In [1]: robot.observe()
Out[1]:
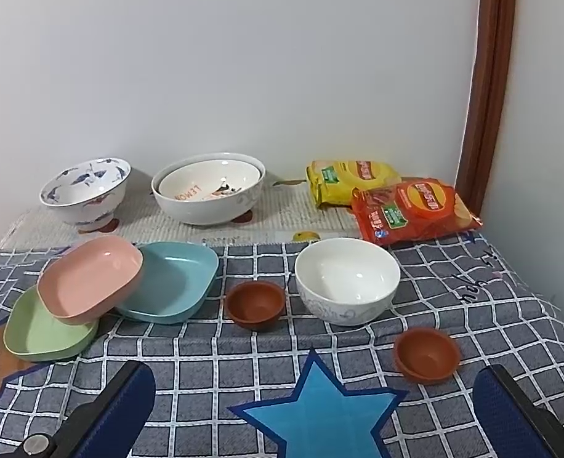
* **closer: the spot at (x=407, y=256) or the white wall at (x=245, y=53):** spot at (x=407, y=256)
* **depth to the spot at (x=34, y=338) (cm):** 40.8
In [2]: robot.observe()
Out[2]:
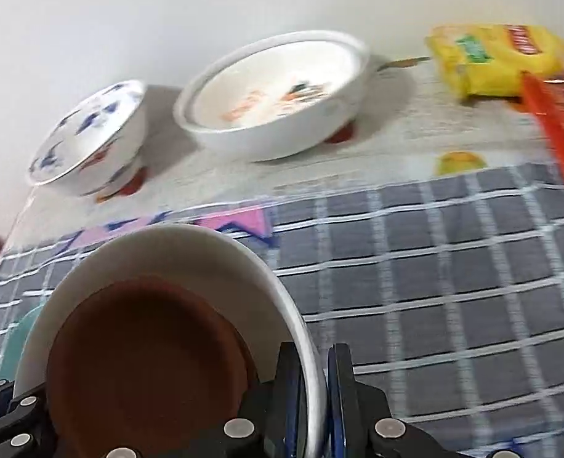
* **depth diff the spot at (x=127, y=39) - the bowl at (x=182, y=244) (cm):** 29.0
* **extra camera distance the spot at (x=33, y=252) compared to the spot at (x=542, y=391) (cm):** 24.8
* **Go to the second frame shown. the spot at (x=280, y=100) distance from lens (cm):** 41.4
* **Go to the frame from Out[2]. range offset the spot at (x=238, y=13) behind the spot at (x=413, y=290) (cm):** 16.4
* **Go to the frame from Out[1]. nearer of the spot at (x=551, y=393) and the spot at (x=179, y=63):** spot at (x=551, y=393)
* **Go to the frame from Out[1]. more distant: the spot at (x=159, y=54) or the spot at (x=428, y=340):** spot at (x=159, y=54)
